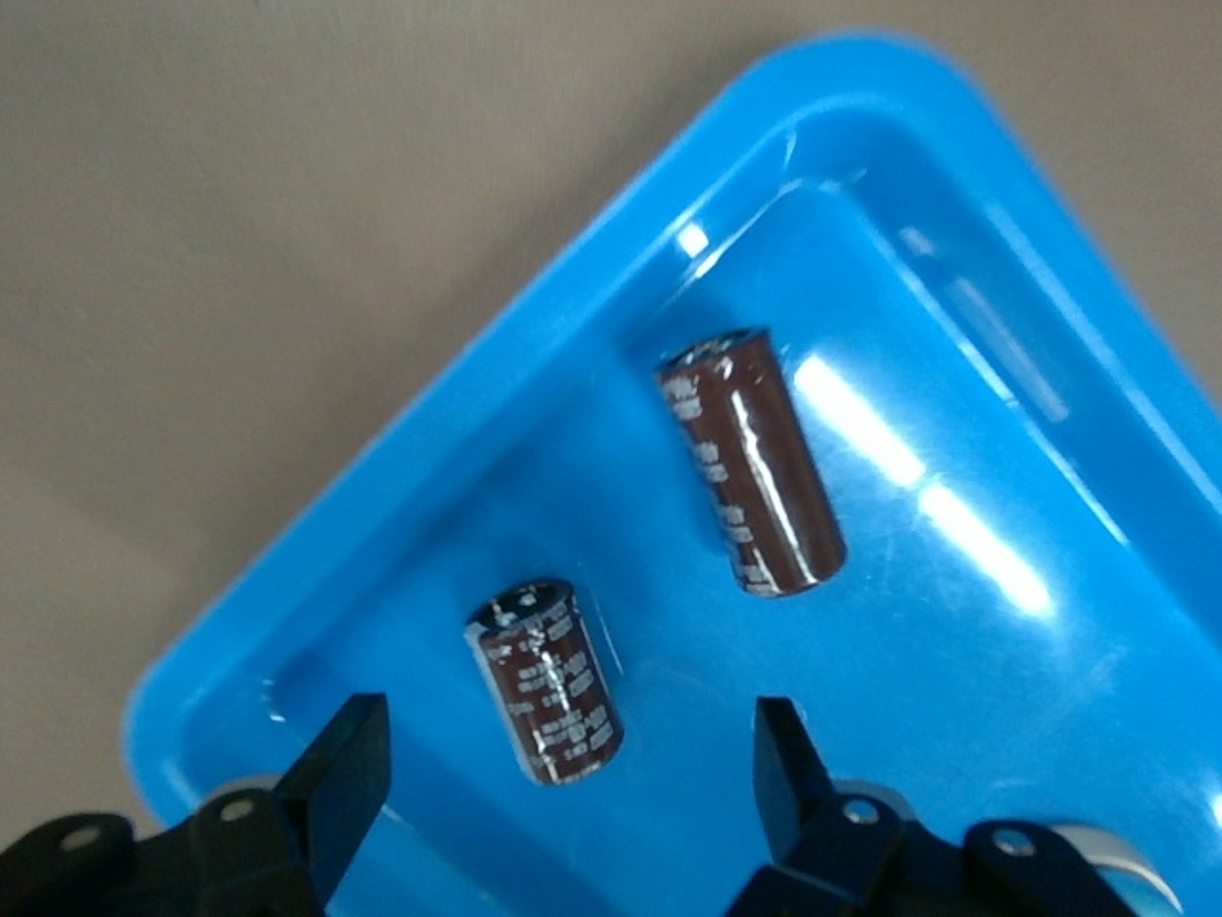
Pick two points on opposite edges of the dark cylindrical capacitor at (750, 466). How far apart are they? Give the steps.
Real size ≈ 2.4 cm
Edges: (709, 482), (806, 446)
Size in pixels = √((806 - 709)² + (482 - 446)²) = 103 px
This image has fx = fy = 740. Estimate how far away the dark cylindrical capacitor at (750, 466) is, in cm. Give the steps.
Depth = focal length × real size / size in pixels = 740 × 2.4 / 103 = 17.2 cm
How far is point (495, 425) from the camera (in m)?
0.17
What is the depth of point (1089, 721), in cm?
21.9
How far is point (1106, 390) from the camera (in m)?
0.17
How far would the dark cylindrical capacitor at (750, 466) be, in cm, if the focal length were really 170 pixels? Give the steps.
Depth = focal length × real size / size in pixels = 170 × 2.4 / 103 = 4.0 cm
